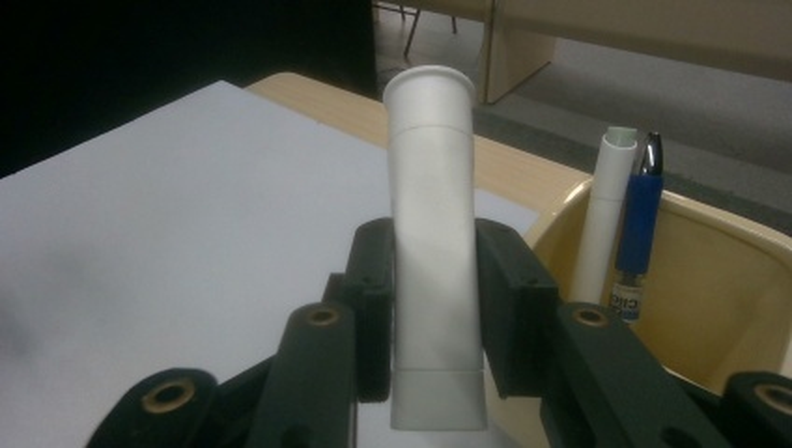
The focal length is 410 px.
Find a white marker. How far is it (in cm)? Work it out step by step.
Position in the image: (604, 215)
Edges: (587, 210), (619, 218)
Size in the image = √((619 - 587)² + (218 - 210)²) = 33 px
Physical size ≈ 1.2 cm
Depth = focal length × physical size / size in the image = 410 × 1.2 / 33 = 14.9 cm
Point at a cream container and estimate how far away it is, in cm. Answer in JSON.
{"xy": [720, 280], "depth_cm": 15.9}
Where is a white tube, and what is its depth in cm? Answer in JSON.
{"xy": [430, 232], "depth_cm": 9.6}
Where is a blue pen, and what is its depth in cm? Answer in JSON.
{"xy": [641, 219], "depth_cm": 15.6}
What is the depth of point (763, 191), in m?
1.333
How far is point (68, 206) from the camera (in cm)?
36.8
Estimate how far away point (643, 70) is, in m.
2.002
